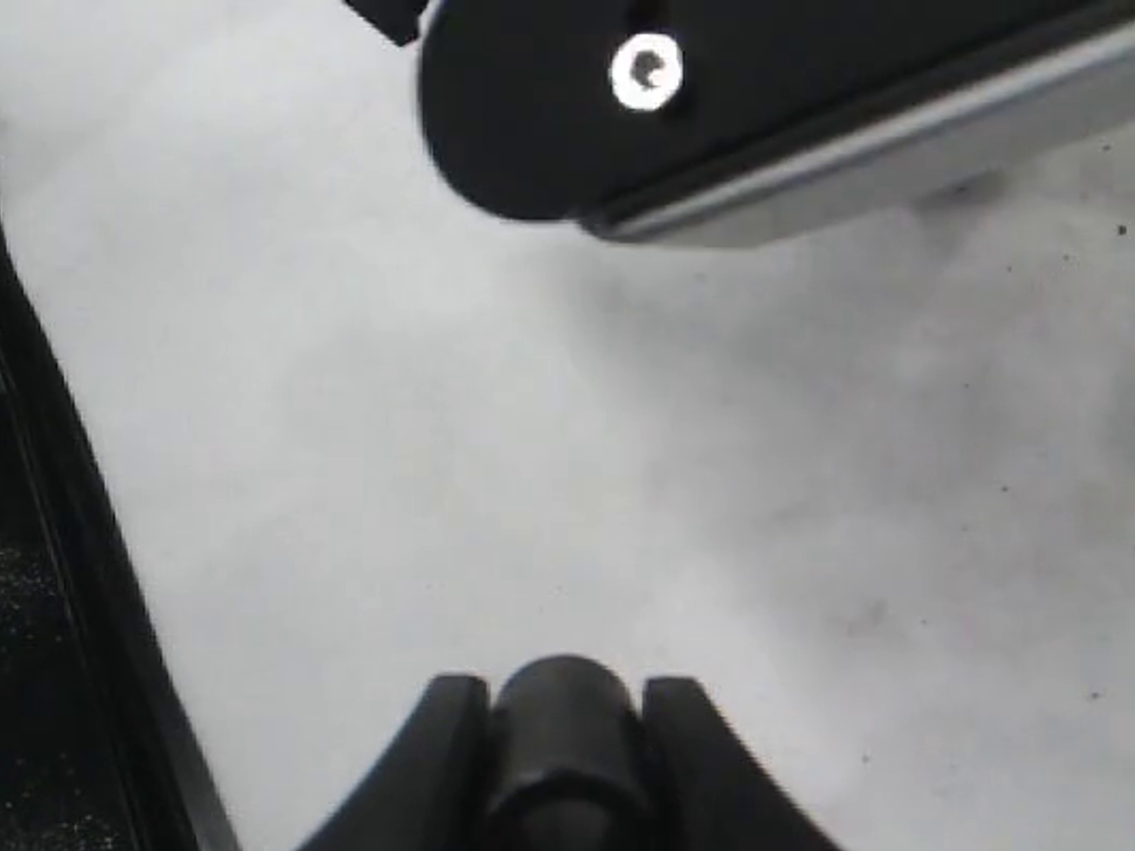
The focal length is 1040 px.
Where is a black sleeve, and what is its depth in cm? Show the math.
Location: (562, 803)
Endpoints: (478, 815), (654, 799)
Size in pixels = √((654 - 478)² + (815 - 799)²) = 177 px
Actual size ≈ 1.6 cm
Distance = focal length · actual size / size in pixels = 1040 · 1.6 / 177 = 9.4 cm
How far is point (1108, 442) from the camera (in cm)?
18.8
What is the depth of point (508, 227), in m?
0.242
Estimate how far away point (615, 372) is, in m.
0.220
